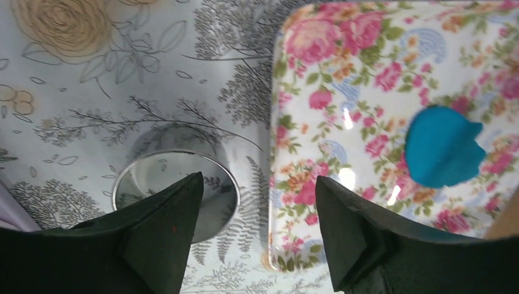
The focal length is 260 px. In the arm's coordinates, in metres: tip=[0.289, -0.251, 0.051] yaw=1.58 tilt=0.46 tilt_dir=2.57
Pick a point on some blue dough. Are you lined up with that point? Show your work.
Blue dough: pixel (445, 155)
Spot straight below the gripper: (242, 150)
Gap right in the picture ~ 0.173 m
Gap up in the picture ~ -0.023 m
Picture right, in the arm's axes = (cos(yaw), sin(yaw)) = (cos(1.58), sin(1.58)) = (-0.009, 1.000)
Picture up, in the arm's axes = (-sin(yaw), cos(yaw)) = (-1.000, -0.009)
Move = gap right * picture right + gap up * picture up = 0.173 * (-0.009, 1.000) + (-0.023) * (-1.000, -0.009) = (0.021, 0.173) m
Target = tip + move = (0.289, -0.251) + (0.021, 0.173) = (0.310, -0.078) m
Distance to move = sqrt(0.021**2 + 0.173**2) = 0.174 m
Lined up (within 0.02 m)? 0.174 >= 0.02, so no
